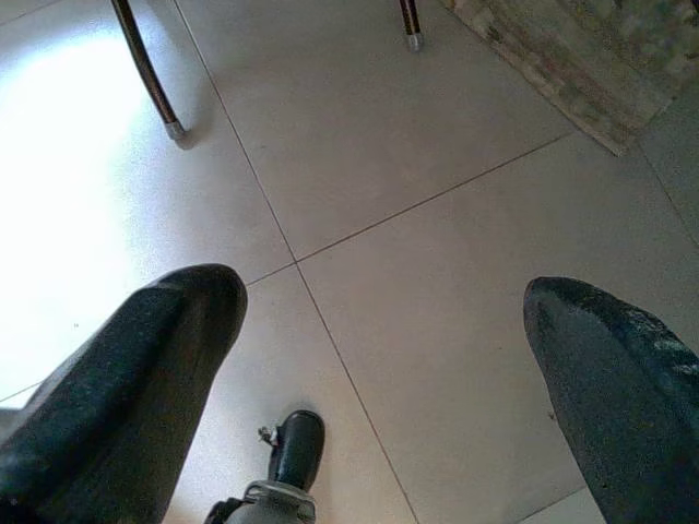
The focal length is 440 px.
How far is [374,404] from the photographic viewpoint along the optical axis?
672 mm

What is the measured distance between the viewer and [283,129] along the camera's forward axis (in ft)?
2.337

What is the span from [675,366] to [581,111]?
0.800m

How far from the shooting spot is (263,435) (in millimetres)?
657

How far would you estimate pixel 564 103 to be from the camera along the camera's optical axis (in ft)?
2.396

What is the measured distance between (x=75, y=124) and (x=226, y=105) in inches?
9.67

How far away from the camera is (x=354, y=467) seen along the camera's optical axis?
0.663 metres

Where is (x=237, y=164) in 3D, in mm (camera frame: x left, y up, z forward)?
(171, 151, 705)

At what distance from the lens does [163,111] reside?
26.33 inches

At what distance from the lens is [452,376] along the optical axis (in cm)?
68.3

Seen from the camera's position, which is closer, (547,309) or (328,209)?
(547,309)

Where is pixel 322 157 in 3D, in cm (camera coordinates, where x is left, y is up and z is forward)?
(3.5, 16.3, 71.0)

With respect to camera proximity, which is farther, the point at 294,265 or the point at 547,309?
the point at 294,265

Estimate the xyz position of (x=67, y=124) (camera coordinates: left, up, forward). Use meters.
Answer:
(0.449, 0.217, 0.711)

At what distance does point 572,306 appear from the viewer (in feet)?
0.264

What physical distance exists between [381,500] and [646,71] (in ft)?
2.685

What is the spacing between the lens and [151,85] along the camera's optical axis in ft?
2.117

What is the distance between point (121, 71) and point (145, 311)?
795 millimetres

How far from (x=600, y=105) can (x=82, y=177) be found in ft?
2.821

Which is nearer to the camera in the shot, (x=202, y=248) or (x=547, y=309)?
(x=547, y=309)

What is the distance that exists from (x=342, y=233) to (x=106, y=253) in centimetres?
37.2
